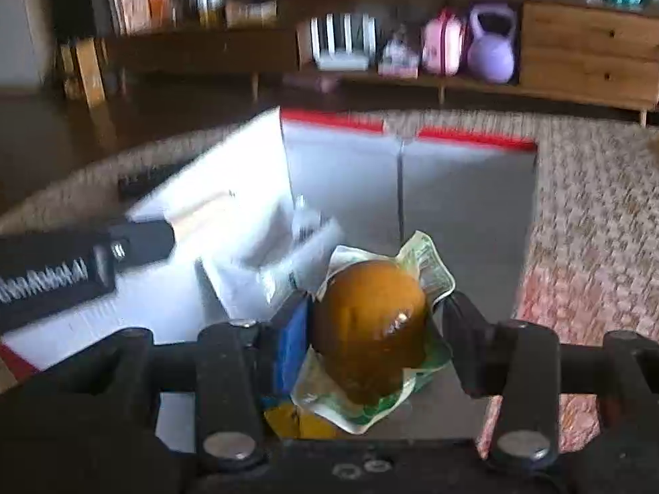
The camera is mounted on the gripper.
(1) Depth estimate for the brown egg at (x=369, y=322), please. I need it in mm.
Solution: 116 millimetres
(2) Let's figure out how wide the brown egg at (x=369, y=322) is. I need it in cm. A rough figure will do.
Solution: 3 centimetres
